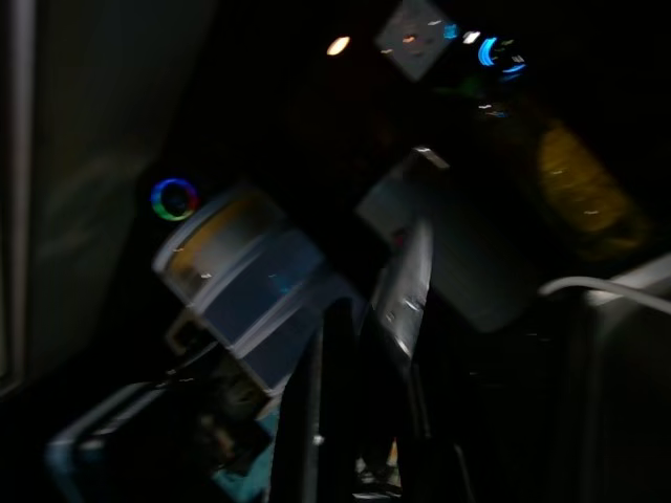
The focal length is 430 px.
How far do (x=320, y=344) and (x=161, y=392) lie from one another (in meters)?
0.143

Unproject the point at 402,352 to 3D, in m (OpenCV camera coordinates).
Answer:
(0.012, 0.021, 0.079)

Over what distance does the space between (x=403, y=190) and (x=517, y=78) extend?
0.179 meters

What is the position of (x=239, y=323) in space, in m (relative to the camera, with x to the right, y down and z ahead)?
(-0.158, 0.133, 0.677)

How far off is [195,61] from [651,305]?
68.1cm

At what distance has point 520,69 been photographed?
1.589 feet

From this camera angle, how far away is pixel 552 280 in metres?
0.502

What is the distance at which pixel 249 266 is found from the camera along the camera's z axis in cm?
65.9

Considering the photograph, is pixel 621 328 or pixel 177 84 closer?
pixel 621 328

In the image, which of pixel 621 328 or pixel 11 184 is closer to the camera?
pixel 621 328

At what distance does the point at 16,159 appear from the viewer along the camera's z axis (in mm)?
525

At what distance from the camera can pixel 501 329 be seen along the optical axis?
513 mm

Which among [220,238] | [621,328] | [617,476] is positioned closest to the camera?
[617,476]

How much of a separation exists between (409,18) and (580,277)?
37.3 cm

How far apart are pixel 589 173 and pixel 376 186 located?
0.234 metres

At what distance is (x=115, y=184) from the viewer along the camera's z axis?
74.4 cm

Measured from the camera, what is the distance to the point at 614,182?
43.8cm

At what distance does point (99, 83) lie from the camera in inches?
20.53

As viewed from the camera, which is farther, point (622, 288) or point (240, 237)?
point (240, 237)

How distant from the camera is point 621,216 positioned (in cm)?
44.7

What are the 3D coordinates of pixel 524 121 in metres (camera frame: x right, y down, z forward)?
(0.204, -0.130, 0.452)

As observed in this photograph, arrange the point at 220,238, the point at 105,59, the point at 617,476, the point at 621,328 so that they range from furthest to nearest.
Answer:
the point at 220,238
the point at 105,59
the point at 621,328
the point at 617,476

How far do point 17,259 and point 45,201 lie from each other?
5.42 inches
